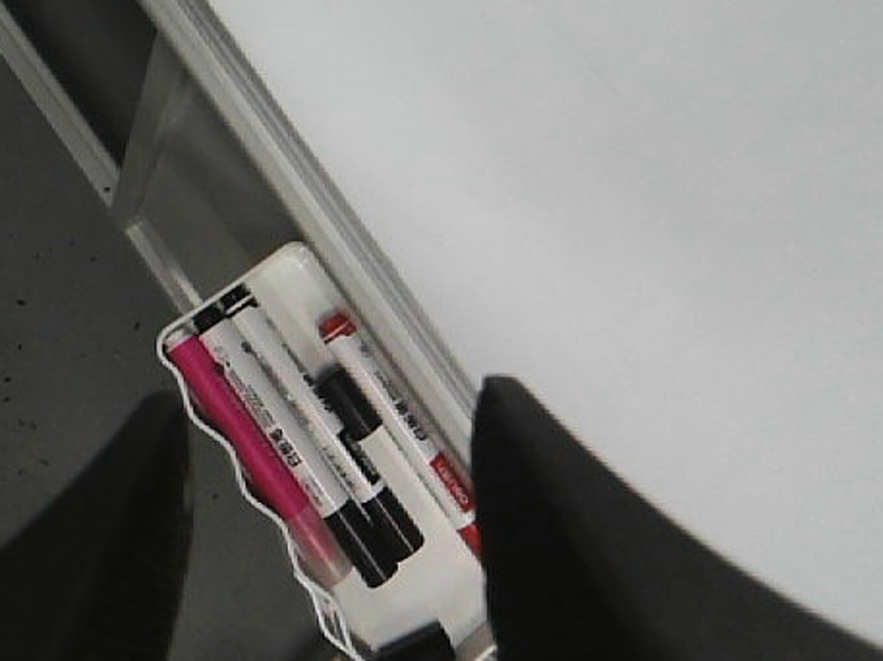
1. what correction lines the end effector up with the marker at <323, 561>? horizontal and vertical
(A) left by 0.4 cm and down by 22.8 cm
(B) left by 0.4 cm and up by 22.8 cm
(A) left by 0.4 cm and down by 22.8 cm
